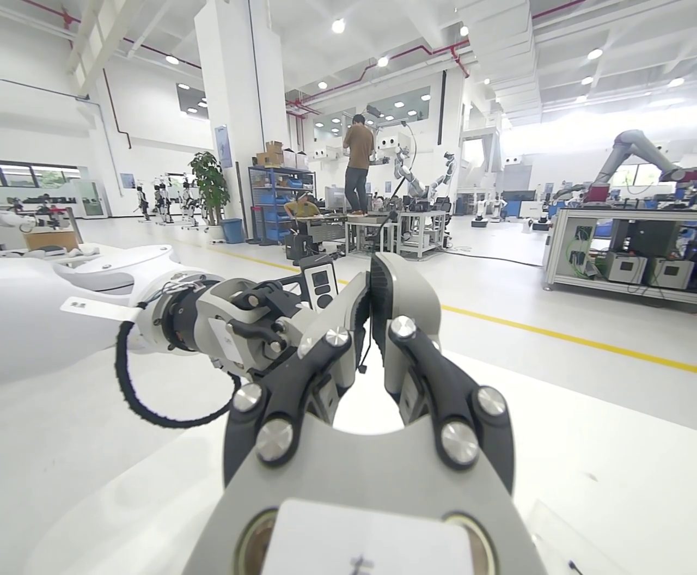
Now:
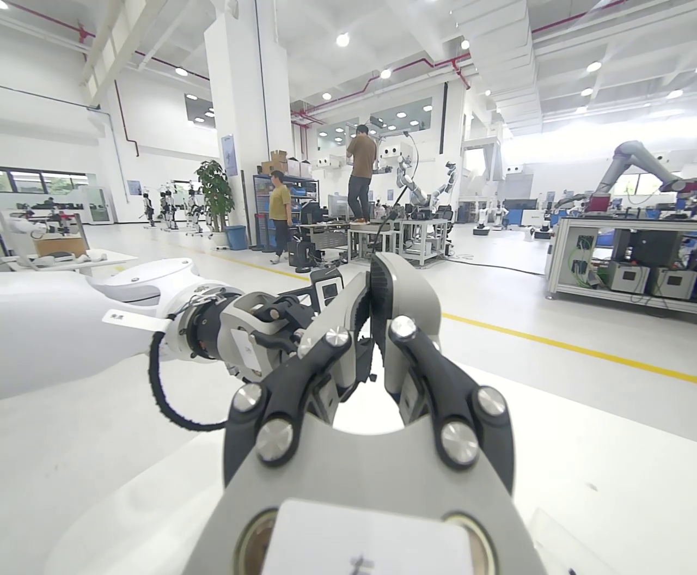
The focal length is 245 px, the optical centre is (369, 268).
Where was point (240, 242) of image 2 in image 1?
[236, 235]
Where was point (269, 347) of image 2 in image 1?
[248, 337]
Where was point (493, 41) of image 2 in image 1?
[493, 26]
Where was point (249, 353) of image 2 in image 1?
[229, 344]
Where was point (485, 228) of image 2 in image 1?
[484, 220]
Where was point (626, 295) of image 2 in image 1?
[623, 285]
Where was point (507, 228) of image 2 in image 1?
[505, 220]
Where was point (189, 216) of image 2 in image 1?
[184, 209]
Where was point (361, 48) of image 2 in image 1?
[357, 35]
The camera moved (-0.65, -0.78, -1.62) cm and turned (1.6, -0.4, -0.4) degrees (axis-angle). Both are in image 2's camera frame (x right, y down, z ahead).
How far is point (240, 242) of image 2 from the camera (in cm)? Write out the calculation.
Same point in image 1: (236, 235)
Lens distortion: small
Without the rotation = (236, 235) rotated by (-1.6, 0.4, 0.4) degrees = (239, 241)
Parallax in x = 239 - 240 = -1 px, too small to triangulate
Depth by eye ≈ 500.6 cm
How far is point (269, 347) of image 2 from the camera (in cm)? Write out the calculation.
Same point in image 1: (248, 337)
Lens distortion: small
Without the rotation = (248, 337) rotated by (-1.6, 0.4, 0.4) degrees = (249, 343)
Parallax in x = 249 - 269 = -20 px
Pixels from centre = 249 - 369 = -120 px
Depth = (focal length * move right - pixels from centre * move ahead) / parallax = (245 * (-0.65) - (-120) * (-1.62)) / (-20) = (-159.25 - 194.4) / (-20) = -353.65 / (-20) = 17.7 cm
